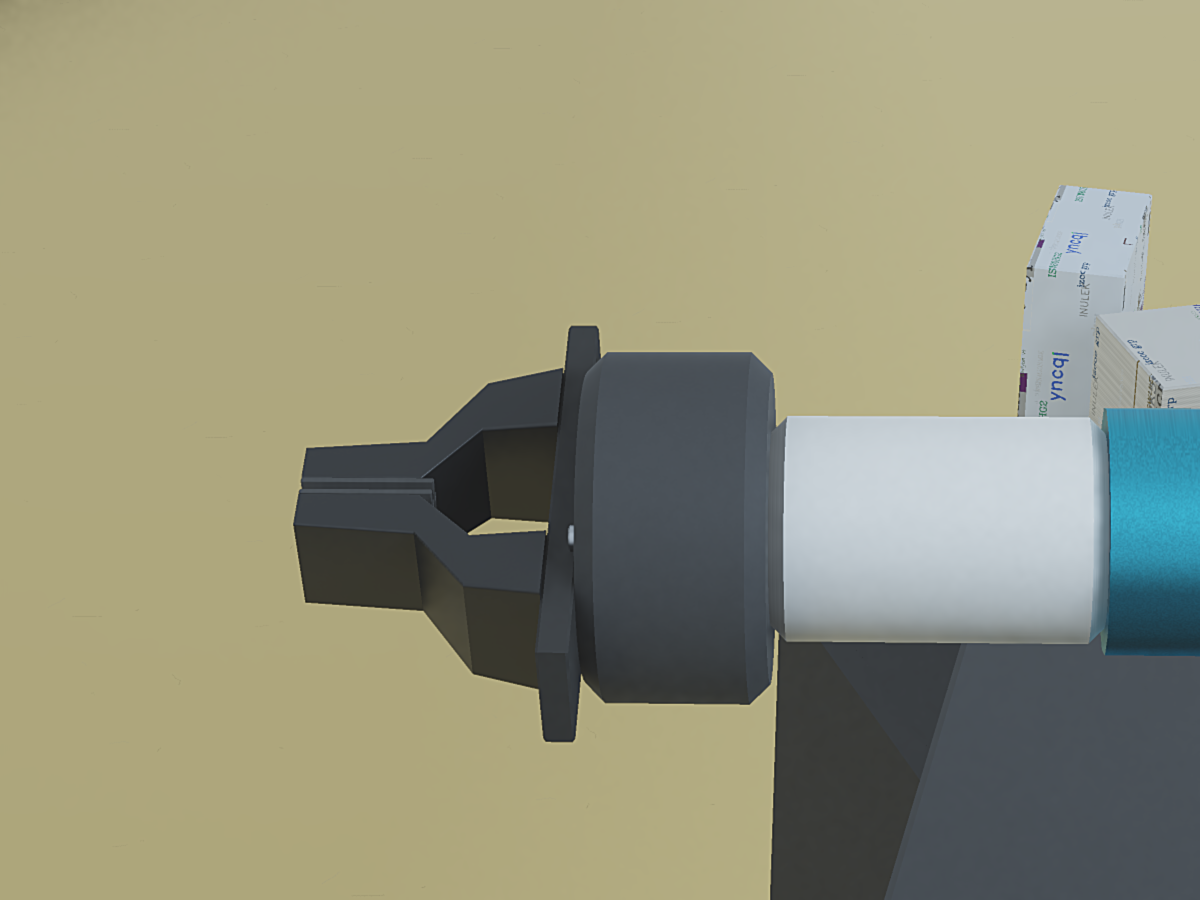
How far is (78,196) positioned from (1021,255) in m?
0.89

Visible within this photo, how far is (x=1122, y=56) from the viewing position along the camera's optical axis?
3.89 metres

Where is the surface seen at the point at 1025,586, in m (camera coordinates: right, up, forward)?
(0.078, -0.025, 0.681)

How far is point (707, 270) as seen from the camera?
3390mm

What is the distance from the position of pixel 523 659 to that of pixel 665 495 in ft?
0.14

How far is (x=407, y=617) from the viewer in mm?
2811

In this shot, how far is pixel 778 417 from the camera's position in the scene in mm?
3121

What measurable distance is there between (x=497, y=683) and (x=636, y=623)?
6.737 feet

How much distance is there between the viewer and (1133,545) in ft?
2.21

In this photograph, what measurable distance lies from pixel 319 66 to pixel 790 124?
503mm

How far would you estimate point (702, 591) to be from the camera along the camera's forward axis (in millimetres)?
673

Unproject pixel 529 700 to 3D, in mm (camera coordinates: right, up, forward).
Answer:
(-51, -182, 2703)

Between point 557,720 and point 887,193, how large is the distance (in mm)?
2903

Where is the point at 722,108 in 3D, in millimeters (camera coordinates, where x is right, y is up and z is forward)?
(123, 343, 3748)

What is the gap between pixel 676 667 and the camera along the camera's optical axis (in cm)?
68.4

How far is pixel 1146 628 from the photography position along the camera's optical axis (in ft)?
2.24

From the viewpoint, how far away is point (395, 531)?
0.69m

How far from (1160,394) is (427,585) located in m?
0.73
